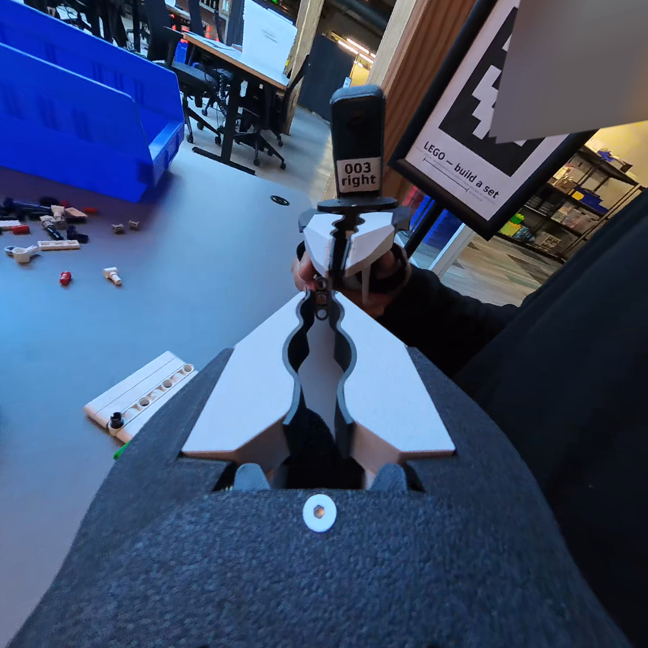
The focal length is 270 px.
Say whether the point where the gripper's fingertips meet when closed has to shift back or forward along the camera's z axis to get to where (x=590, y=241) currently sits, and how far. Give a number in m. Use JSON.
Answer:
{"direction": "forward", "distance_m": 0.096}

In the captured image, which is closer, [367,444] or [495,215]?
[367,444]

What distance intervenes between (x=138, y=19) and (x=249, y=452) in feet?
19.667

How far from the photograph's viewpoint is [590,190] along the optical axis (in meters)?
4.805

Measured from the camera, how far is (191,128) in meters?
2.717

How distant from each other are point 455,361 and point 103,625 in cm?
37.1

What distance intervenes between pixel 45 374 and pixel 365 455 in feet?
0.624

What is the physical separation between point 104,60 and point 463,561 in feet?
1.884

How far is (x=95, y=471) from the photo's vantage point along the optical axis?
135 millimetres

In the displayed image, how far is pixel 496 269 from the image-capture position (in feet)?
12.144

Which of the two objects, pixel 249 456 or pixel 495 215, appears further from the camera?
pixel 495 215

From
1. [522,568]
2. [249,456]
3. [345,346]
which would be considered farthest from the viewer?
[345,346]

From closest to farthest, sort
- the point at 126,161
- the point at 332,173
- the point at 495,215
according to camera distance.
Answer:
1. the point at 126,161
2. the point at 495,215
3. the point at 332,173

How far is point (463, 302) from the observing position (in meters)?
0.350

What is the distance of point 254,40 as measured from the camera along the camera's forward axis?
9.397 feet

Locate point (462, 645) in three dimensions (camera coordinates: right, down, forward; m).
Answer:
(0.019, 0.043, 0.037)

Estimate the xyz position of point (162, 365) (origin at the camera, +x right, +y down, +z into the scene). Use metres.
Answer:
(-0.106, 0.027, 0.179)

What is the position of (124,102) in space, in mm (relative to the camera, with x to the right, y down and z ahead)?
(-173, -192, 235)

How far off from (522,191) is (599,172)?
662.0 centimetres

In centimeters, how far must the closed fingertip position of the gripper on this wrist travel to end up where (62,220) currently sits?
25.2

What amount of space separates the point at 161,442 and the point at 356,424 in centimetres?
4.8

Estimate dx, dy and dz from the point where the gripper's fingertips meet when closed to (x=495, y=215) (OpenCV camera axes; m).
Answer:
(0.296, -0.173, 0.316)

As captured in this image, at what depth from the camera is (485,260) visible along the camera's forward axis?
12.439 ft

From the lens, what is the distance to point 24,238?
0.705ft

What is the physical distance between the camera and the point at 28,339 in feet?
0.543

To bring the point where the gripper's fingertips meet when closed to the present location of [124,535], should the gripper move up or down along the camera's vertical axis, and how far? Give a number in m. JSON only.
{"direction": "down", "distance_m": 0.053}

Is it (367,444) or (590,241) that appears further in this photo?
(590,241)
